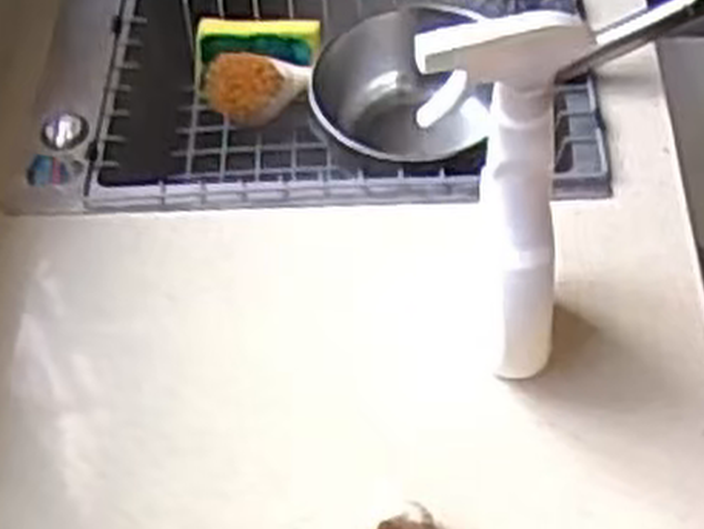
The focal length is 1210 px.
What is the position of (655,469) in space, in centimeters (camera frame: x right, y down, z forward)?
(18.2, 12.3, 72.5)

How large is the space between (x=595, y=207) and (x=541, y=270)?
0.576 ft

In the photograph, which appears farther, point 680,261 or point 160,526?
point 680,261

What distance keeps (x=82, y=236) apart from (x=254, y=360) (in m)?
0.170

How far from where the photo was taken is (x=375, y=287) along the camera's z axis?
0.845 m

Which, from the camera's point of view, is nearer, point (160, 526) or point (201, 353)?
point (160, 526)

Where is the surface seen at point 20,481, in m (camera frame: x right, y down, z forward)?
(-0.208, 0.136, 0.752)

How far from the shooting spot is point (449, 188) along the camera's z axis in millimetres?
871

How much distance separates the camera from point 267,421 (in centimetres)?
77.3

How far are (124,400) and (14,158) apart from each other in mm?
233

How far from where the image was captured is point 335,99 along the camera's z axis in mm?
984

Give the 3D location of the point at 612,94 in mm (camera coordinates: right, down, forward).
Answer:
(197, -128, 920)

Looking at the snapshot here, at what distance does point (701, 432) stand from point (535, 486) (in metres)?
0.108

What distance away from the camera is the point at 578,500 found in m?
0.718

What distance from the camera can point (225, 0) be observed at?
105.4 cm

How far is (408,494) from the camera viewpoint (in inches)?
28.56

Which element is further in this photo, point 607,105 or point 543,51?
point 607,105

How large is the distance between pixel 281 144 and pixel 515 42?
0.437 m

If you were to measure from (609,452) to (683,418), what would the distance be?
52 millimetres

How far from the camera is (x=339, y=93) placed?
0.982 meters

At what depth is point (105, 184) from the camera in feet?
2.960

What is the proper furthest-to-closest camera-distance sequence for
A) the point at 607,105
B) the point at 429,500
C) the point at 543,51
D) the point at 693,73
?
the point at 693,73
the point at 607,105
the point at 429,500
the point at 543,51

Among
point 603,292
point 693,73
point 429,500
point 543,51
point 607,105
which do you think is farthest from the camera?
point 693,73
